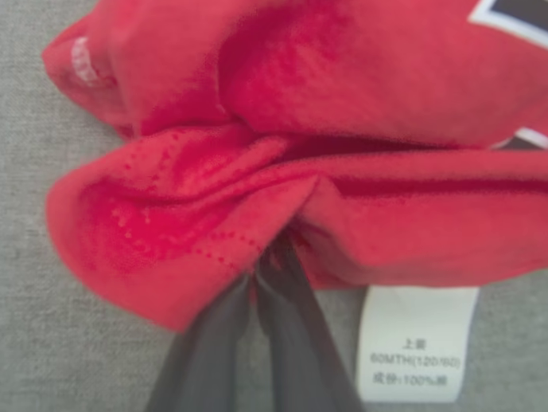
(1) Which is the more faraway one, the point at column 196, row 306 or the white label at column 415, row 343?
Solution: The white label at column 415, row 343
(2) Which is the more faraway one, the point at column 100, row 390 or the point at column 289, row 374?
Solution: The point at column 100, row 390
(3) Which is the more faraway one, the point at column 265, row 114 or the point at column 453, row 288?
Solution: The point at column 453, row 288
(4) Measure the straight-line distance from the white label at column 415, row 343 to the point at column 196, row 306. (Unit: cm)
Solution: ~6.0 cm
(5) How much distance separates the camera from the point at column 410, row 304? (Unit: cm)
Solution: ~10.3 cm
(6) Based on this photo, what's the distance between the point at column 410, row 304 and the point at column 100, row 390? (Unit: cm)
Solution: ~8.0 cm
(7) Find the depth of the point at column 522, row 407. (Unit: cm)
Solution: ~10.4 cm
